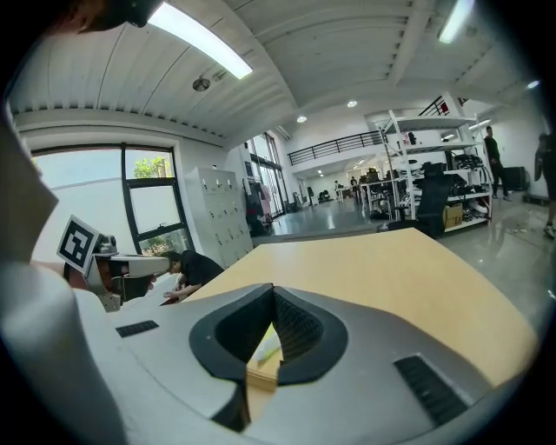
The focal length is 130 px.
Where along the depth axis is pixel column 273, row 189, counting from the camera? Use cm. 453.0
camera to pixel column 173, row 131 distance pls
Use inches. 62.4
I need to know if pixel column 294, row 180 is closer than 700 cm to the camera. Yes
